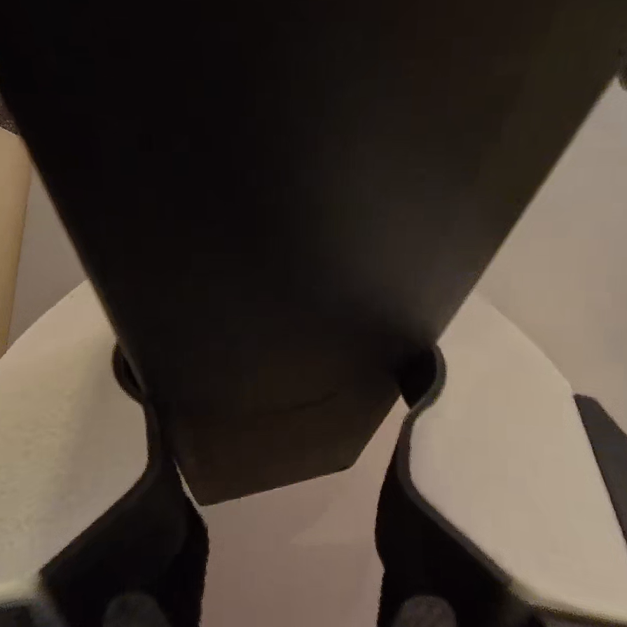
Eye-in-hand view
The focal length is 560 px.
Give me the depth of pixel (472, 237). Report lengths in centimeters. 7.2 cm or so.
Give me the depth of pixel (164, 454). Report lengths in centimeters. 7.8 cm or so.
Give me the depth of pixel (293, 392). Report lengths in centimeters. 9.5 cm or so.
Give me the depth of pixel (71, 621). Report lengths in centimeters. 6.3 cm or so.
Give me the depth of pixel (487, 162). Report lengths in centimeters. 6.1 cm or so.
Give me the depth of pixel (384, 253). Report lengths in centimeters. 6.9 cm or so.
